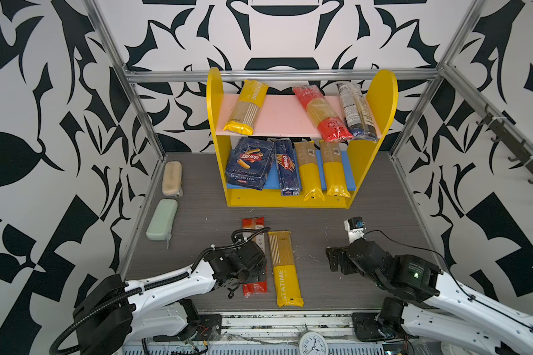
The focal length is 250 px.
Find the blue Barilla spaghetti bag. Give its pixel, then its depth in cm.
(289, 175), 91.0 cm
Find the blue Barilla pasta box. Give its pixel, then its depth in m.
(248, 162), 0.917 m
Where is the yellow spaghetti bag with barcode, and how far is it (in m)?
(335, 170), 0.939 m
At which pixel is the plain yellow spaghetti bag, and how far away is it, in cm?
(309, 168), 94.9 cm
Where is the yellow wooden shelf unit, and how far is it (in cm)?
(284, 162), 94.5 cm
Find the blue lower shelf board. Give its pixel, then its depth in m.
(349, 158), 0.998 m
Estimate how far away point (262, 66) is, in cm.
94.8
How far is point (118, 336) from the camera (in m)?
0.428
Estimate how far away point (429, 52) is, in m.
0.902
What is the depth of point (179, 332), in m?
0.620
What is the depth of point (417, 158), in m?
1.097
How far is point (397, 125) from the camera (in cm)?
113.9
